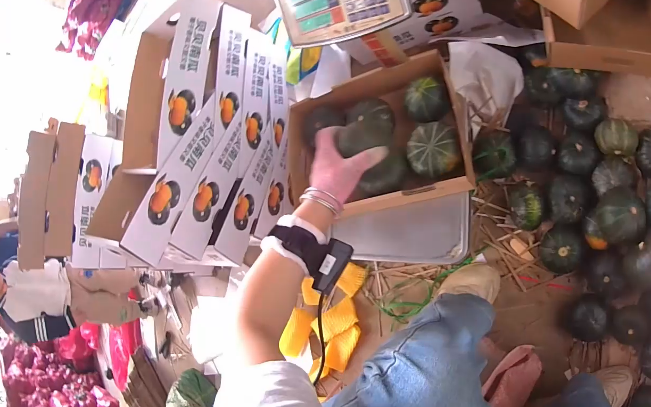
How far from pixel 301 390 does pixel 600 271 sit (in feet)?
1.80

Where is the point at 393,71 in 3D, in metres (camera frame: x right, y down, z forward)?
(0.120, -0.250, 0.569)

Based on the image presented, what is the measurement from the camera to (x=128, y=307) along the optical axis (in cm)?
116.0

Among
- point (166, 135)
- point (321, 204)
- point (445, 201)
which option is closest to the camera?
point (321, 204)

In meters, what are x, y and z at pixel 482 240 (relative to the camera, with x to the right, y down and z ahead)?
(0.316, 0.074, 0.605)

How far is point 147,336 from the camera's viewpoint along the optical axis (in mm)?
1353

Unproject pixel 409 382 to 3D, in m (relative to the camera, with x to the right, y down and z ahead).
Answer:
(0.067, 0.153, 0.242)

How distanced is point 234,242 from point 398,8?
0.52 meters

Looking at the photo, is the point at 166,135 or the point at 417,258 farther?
the point at 417,258

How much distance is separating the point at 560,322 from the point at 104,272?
143.6 centimetres

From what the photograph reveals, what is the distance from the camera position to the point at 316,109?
67.5 cm

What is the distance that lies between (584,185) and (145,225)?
2.549 feet

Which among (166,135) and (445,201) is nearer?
(166,135)

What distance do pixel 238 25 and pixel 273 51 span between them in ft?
0.50

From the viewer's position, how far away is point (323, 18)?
48.9 cm

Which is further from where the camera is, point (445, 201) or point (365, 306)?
point (365, 306)

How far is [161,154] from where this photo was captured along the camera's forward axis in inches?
20.20

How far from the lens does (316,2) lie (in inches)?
18.60

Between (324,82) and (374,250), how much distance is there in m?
0.48

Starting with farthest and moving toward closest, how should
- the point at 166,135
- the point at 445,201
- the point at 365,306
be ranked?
the point at 365,306, the point at 445,201, the point at 166,135

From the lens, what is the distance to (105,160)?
72.0 centimetres

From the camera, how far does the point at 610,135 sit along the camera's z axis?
396 millimetres

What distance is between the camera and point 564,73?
0.43 metres
